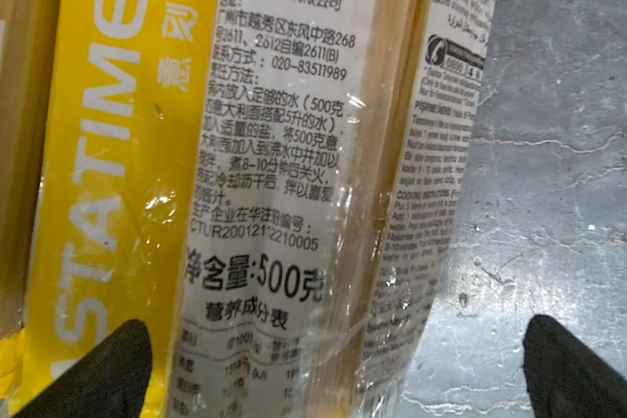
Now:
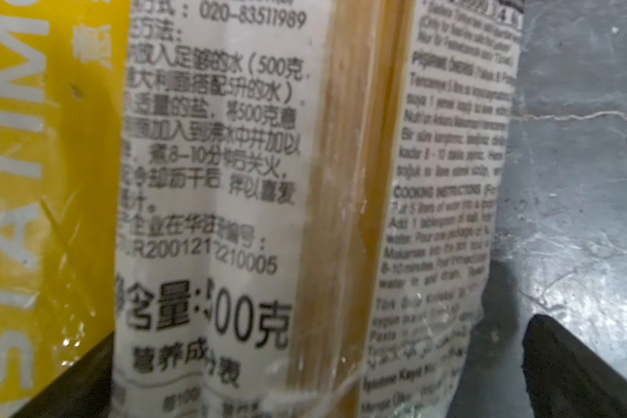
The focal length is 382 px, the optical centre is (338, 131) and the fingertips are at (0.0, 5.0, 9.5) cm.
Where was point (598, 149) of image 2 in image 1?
[543, 167]
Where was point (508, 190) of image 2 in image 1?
[478, 195]
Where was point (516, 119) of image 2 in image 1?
[487, 142]
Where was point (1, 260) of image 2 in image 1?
[85, 241]
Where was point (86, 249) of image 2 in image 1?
[155, 235]
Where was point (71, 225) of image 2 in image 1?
[145, 215]
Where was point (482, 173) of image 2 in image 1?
[450, 182]
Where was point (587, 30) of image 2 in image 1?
[540, 81]
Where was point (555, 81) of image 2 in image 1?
[516, 116]
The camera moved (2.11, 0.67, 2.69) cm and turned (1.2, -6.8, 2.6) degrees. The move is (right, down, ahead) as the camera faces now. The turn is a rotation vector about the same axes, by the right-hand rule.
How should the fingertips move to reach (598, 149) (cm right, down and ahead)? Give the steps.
In image 1: (543, 167)
Lens distortion: small, but non-square pixels can throw off triangulation
Estimated depth ≈ 9.7 cm
Right of the camera = (x − centre x) × depth / focal length = (598 − 338) × 9.7 / 382 = 6.6 cm
Down from the camera = (y − centre y) × depth / focal length = (149 − 131) × 9.7 / 382 = 0.5 cm
Offset = (right, down, depth) − fingertips = (6.6, 0.5, 9.7) − (0.0, 5.0, 9.5) = (6.6, -4.5, 0.2) cm
Between the fingers? no
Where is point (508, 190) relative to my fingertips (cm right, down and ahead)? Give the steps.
In image 1: (478, 195)
Lens distortion: small
With the camera's turn undone = (478, 195) rotated by (-1.2, 6.8, -2.6) degrees = (536, 199)
Parallax in x = 536 − 508 = 28 px
Pixels from centre = 536 − 338 = 198 px
Depth = (focal length × move right − pixels from centre × move ahead) / parallax = (382 × 2.11 − 198 × 2.69) / 28 = (806.02 − 532.62) / 28 = 273.4 / 28 = 9.8 cm
Right of the camera = (x − centre x) × depth / focal length = (508 − 338) × 9.8 / 382 = 4.4 cm
Down from the camera = (y − centre y) × depth / focal length = (190 − 131) × 9.8 / 382 = 1.5 cm
Offset = (right, down, depth) − fingertips = (4.4, 1.5, 9.8) − (0.0, 5.0, 9.5) = (4.4, -3.5, 0.3) cm
Between the fingers? no
